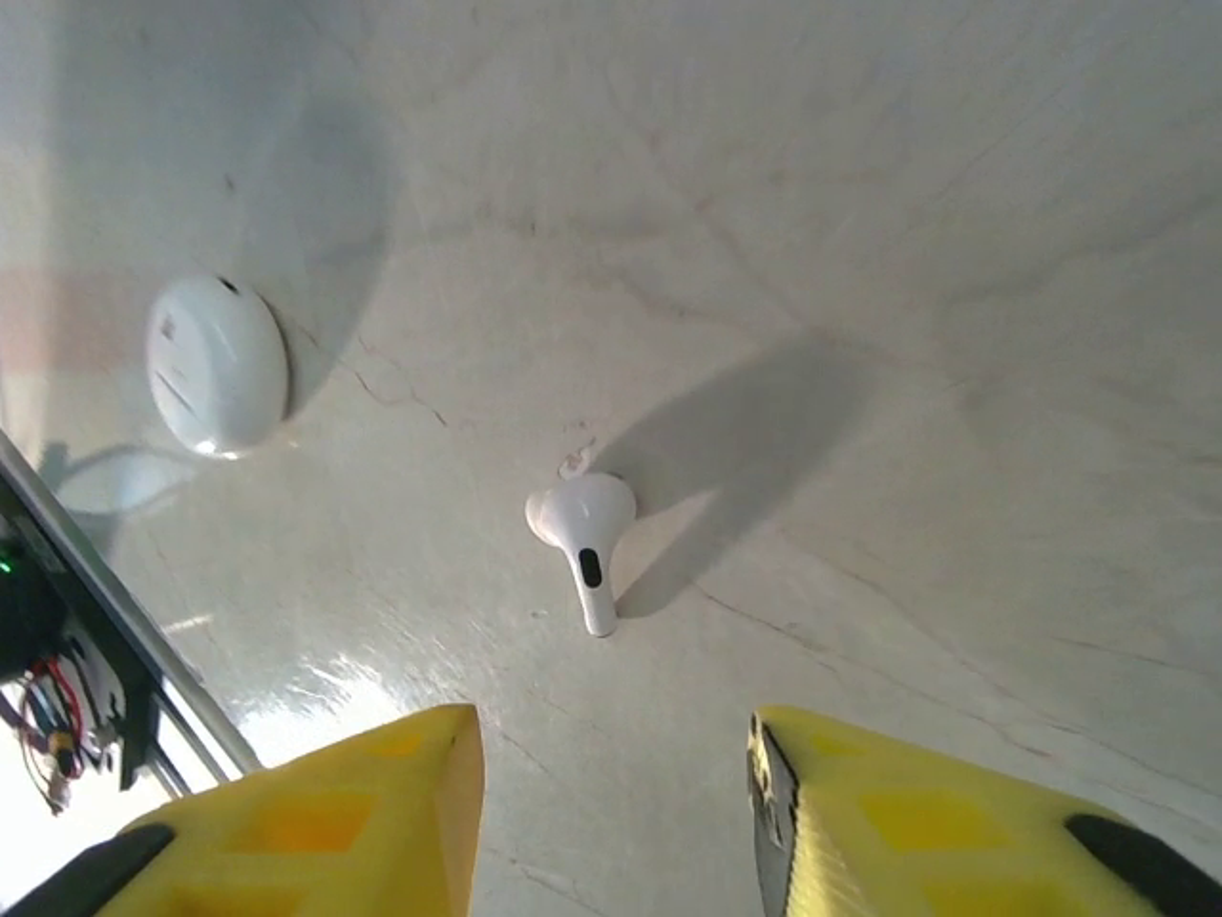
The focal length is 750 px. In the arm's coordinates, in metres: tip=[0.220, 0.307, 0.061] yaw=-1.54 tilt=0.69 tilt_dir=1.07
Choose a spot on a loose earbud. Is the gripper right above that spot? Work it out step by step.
Loose earbud: pixel (583, 535)
Where the gripper would land: (764, 636)
Offset right in the image ≈ -0.028 m
Offset up in the image ≈ 0.017 m
Image right, in the arm's axes = (cos(yaw), sin(yaw)) = (cos(-1.54), sin(-1.54)) = (0.031, -1.000)
Image up, in the arm's axes = (-sin(yaw), cos(yaw)) = (1.000, 0.031)
Move = offset right × image right + offset up × image up = -0.028 × (0.031, -1.000) + 0.017 × (1.000, 0.031) = (0.016, 0.029) m
Goal = tip + move = (0.220, 0.307) + (0.016, 0.029) = (0.236, 0.336) m
Distance to move = √(0.016² + 0.029²) = 0.033 m
Lined up (within 0.02 m)? 0.033 ≥ 0.02, so no
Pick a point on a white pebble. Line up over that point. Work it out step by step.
White pebble: pixel (220, 363)
Where the gripper would land: (764, 636)
Offset right in the image ≈ -0.139 m
Offset up in the image ≈ 0.048 m
Image right, in the arm's axes = (cos(yaw), sin(yaw)) = (cos(-1.54), sin(-1.54)) = (0.031, -1.000)
Image up, in the arm's axes = (-sin(yaw), cos(yaw)) = (1.000, 0.031)
Move = offset right × image right + offset up × image up = -0.139 × (0.031, -1.000) + 0.048 × (1.000, 0.031) = (0.044, 0.140) m
Goal = tip + move = (0.220, 0.307) + (0.044, 0.140) = (0.264, 0.447) m
Distance to move = √(0.044² + 0.140²) = 0.147 m
Lined up to begin with (within 0.02 m)? 0.147 ≥ 0.02, so no
